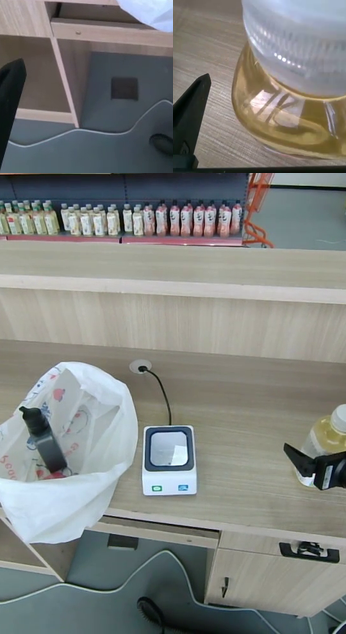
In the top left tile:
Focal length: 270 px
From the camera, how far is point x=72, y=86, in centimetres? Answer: 87.9 centimetres
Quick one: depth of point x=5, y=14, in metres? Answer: 0.561 metres
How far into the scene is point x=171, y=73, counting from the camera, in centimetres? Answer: 120.1 centimetres
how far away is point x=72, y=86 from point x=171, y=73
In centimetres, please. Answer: 53.9 centimetres
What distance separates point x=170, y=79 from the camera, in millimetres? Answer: 1186 millimetres
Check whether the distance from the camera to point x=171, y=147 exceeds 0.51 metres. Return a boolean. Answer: true
